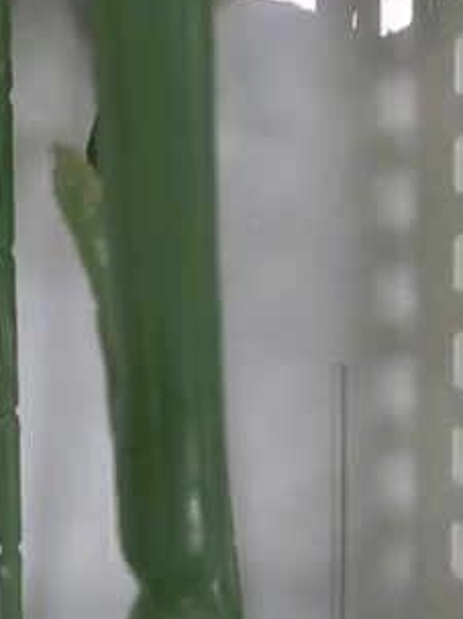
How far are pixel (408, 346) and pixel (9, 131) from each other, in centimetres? About 11.8 centimetres.
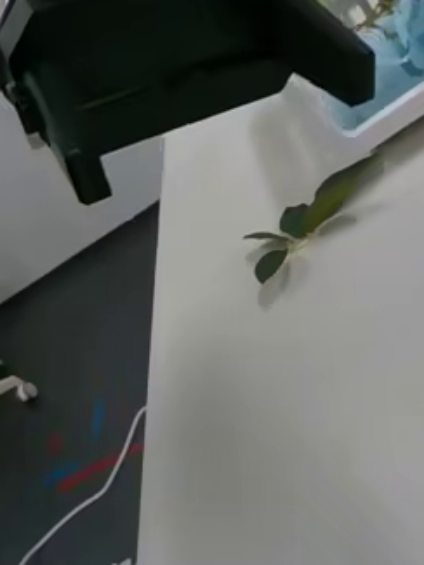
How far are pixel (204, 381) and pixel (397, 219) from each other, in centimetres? About 19.2 centimetres.
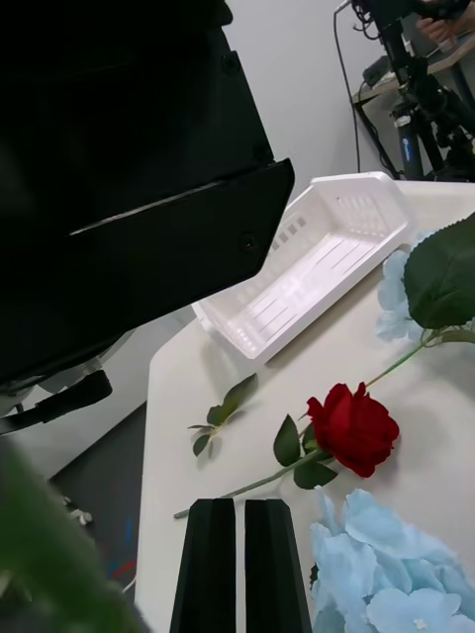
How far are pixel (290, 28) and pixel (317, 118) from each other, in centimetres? About 44.7 centimetres.
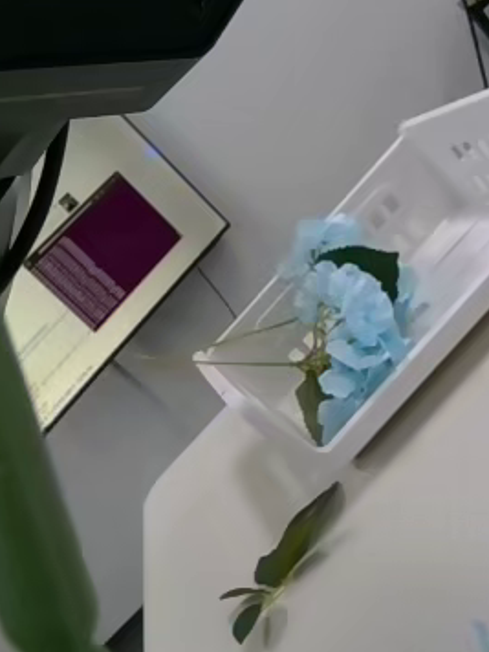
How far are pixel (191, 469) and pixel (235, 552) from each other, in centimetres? About 28.4 centimetres.
